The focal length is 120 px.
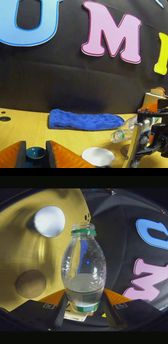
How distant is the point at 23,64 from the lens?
1.499ft

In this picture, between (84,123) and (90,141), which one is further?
(84,123)

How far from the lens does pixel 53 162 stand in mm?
85

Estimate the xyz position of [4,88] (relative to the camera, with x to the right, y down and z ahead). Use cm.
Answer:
(-35.8, 2.2, 46.8)

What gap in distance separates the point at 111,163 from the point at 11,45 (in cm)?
59.0

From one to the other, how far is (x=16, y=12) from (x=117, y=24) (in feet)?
1.540

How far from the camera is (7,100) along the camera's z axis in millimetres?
497

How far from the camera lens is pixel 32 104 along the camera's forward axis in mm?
538

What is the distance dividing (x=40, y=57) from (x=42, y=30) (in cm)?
13.2

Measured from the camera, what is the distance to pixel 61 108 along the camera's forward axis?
586 mm

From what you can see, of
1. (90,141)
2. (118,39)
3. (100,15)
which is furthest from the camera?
(118,39)

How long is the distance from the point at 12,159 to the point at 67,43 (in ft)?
1.630

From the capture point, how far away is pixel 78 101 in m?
0.595

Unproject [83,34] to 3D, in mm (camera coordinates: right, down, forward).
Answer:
(14, -242, 501)

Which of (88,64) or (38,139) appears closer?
(38,139)

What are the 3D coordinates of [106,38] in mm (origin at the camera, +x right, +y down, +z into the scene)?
(123, -232, 535)

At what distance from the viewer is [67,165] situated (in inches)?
3.31

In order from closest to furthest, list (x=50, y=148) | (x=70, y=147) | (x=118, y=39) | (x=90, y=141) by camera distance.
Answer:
(x=50, y=148) → (x=70, y=147) → (x=90, y=141) → (x=118, y=39)

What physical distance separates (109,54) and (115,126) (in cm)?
36.1

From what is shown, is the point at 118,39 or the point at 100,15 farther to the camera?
the point at 118,39

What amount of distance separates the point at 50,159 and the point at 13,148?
0.148ft

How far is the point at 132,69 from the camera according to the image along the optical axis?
628 millimetres

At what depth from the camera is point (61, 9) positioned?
44.0cm
